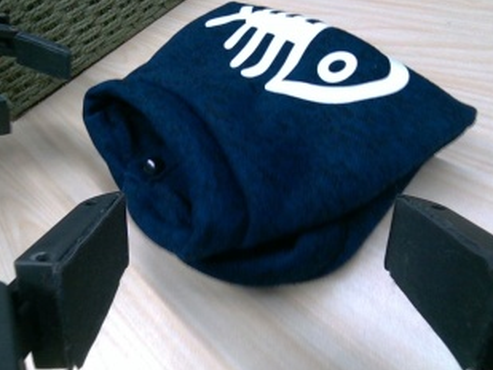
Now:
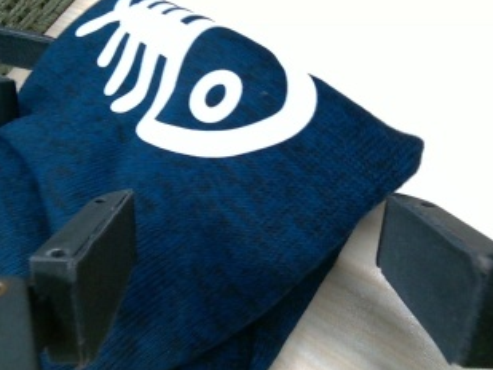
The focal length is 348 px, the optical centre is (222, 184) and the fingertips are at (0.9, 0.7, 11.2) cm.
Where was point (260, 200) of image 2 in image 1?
[372, 126]
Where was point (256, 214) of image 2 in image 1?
[369, 133]
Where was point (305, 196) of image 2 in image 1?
[404, 126]
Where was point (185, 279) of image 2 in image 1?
[313, 172]
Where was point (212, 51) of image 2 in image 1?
[334, 40]
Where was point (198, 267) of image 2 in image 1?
[324, 165]
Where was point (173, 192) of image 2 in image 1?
[301, 122]
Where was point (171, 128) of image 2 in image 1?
[300, 84]
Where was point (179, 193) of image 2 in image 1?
[306, 123]
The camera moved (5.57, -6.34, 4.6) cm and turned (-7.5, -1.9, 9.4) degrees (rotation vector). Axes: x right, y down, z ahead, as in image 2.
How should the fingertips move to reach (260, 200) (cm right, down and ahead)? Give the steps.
Match in image 1: (372, 126)
Lens distortion: small
With the camera's turn undone = (372, 126) rotated by (7.5, 1.9, -9.4) degrees = (376, 50)
Shift in y = 50 - 200 = -150 px
Pixels from centre = 50 - 184 = -134 px
Depth = (focal length · move down - pixels from centre · move ahead) / shift = (348 · (-6.34) - (-134) · 4.6) / (-150) = (-2206.32 - (-616.4)) / (-150) = -1589.92 / (-150) = 10.6 cm
Right of the camera = (x - centre x) · depth / focal length = (260 - 222) · 10.6 / 348 = 1.2 cm
Down from the camera = (y - centre y) · depth / focal length = (200 - 184) · 10.6 / 348 = 0.5 cm
From the fingertips = (right, down, depth) - fingertips = (1.2, 0.5, 10.6) - (0.9, 0.7, 11.2) = (0.3, -0.2, -0.6) cm
If I closed now, would that point be between the fingertips? yes
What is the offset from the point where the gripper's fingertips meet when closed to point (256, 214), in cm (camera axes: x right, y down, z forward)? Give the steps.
Match in image 1: (369, 133)
Lens distortion: small
With the camera's turn undone = (369, 133) rotated by (7.5, 1.9, -9.4) degrees = (373, 59)
Shift in y = 59 - 214 = -155 px
Pixels from centre = 59 - 184 = -125 px
Depth = (focal length · move down - pixels from centre · move ahead) / shift = (348 · (-6.34) - (-125) · 4.6) / (-155) = (-2206.32 - (-575)) / (-155) = -1631.32 / (-155) = 10.5 cm
Right of the camera = (x - centre x) · depth / focal length = (256 - 222) · 10.5 / 348 = 1.0 cm
Down from the camera = (y - centre y) · depth / focal length = (214 - 184) · 10.5 / 348 = 0.9 cm
From the fingertips = (right, down, depth) - fingertips = (1.0, 0.9, 10.5) - (0.9, 0.7, 11.2) = (0.1, 0.2, -0.7) cm
If I closed now, would that point be between the fingertips? yes
